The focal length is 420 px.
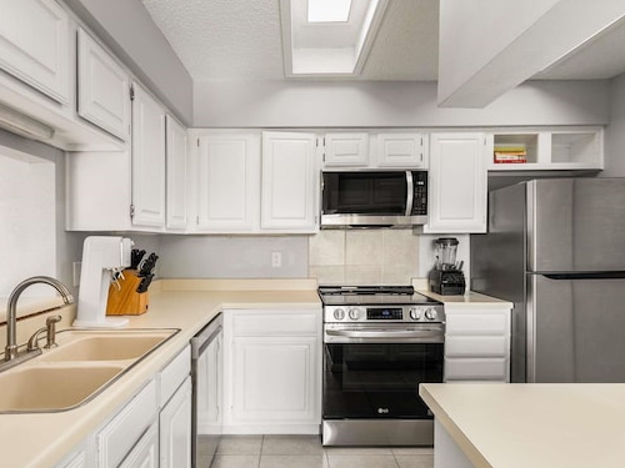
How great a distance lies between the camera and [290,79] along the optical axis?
3.02 meters

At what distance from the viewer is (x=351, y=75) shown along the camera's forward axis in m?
2.95

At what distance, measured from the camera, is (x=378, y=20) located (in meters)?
2.21

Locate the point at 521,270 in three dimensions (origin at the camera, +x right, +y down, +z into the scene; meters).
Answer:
(1.25, 0.22, 2.59)

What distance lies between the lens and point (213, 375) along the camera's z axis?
225cm

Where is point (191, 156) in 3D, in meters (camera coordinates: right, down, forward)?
(-0.87, -0.55, 3.00)

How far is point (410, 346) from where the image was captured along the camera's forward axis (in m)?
2.68

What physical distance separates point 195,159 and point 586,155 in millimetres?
2882

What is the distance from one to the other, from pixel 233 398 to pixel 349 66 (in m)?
2.37

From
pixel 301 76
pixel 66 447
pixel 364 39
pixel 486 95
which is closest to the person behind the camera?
pixel 66 447

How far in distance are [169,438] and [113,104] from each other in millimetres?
1390

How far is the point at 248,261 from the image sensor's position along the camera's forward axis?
331 centimetres

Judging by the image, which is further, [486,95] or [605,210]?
[605,210]

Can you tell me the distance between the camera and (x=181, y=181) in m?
2.84

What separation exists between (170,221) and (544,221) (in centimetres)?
221

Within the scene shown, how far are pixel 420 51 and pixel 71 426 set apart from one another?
2629mm

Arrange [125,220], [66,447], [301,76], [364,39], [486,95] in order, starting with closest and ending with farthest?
[66,447] < [486,95] < [125,220] < [364,39] < [301,76]

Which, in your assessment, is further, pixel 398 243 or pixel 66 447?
pixel 398 243

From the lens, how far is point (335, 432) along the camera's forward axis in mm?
2615

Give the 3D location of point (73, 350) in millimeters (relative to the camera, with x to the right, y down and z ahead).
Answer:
(-965, 468, 1640)

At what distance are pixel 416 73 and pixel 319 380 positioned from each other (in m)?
2.18

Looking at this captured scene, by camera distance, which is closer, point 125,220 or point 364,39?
point 125,220

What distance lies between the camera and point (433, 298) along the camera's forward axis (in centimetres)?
290
